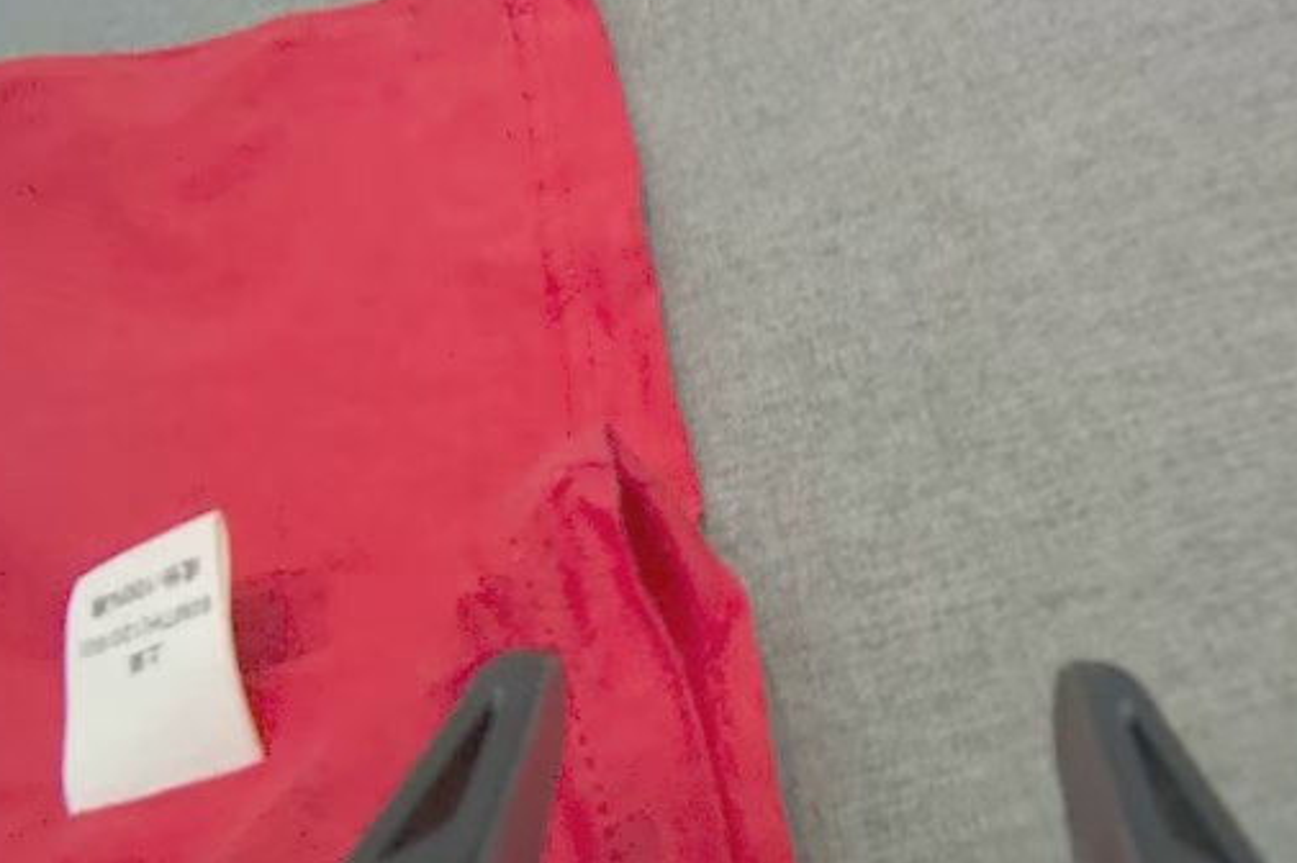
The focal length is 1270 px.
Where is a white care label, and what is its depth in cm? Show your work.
Location: (160, 730)
Opposite edges: (128, 551), (166, 790)
Apparent span = √((166 − 128)² + (790 − 551)²) = 242 px
Real span ≈ 3.0 cm
Distance = focal length × real span / apparent span = 1270 × 3.0 / 242 = 15.7 cm
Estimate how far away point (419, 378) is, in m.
0.19
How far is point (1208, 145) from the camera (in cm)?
18.4
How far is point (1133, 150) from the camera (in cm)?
18.6
